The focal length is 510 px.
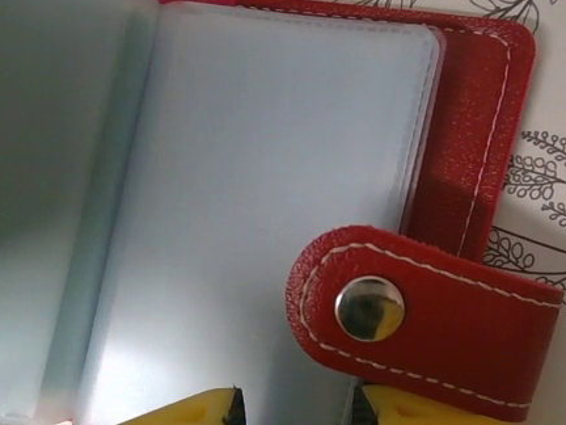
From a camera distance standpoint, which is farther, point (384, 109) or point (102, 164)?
point (102, 164)

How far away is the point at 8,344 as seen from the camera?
4.10 inches

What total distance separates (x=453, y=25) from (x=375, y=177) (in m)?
0.031

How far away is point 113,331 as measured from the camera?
0.109m

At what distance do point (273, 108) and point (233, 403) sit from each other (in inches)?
2.02

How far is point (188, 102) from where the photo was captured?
10.1cm

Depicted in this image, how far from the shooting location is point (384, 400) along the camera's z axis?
8.1 centimetres

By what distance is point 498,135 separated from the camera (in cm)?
8.5

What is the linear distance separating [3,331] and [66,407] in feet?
0.076

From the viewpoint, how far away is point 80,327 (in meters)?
0.111

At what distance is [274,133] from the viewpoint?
9.3cm

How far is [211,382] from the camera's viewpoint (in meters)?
0.100

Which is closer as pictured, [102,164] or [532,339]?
[532,339]

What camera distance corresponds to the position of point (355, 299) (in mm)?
71

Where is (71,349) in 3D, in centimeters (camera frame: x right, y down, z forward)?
(-4.6, 2.9, 11.1)

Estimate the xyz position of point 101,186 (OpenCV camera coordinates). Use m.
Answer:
(-0.038, -0.005, 0.107)

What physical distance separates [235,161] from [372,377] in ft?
0.151

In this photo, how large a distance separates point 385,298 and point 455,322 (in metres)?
0.011

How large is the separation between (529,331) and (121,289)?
7.8 centimetres

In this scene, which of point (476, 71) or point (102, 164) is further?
point (102, 164)

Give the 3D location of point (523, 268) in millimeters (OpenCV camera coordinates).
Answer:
(41, 10, 87)
